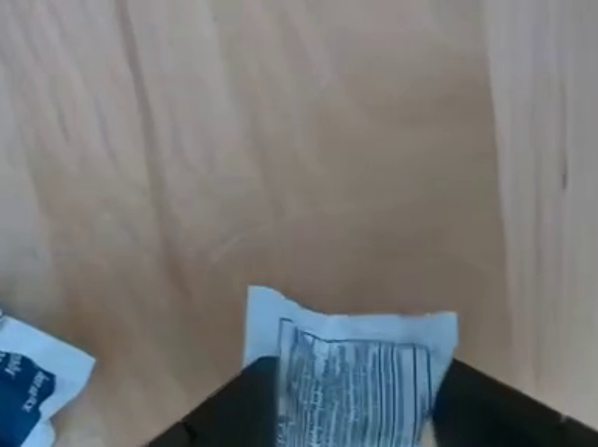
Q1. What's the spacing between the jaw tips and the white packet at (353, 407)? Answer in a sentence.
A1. Distance from the claw tips to the white packet at (353, 407) is estimated at 13mm.

